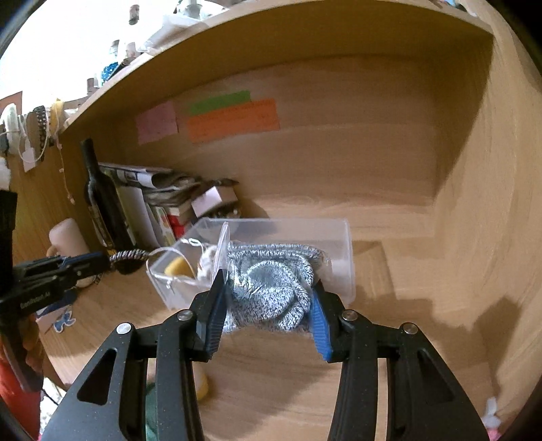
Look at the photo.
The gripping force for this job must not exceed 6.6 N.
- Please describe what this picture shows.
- A black two-fingered gripper holds a fluffy grey and white cloth in front of a clear plastic bin on a wooden desk, with a dark bottle, papers and part of another black gripper to the left.
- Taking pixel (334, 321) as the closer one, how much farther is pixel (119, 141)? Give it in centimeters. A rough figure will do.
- 40 centimeters
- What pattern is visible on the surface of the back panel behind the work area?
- A wood grain pattern
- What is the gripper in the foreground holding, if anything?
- A fluffy grey and white cloth
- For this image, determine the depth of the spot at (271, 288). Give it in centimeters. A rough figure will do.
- 10 centimeters
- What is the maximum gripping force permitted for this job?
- 6.6 N
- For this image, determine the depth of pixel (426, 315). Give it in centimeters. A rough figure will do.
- 19 centimeters
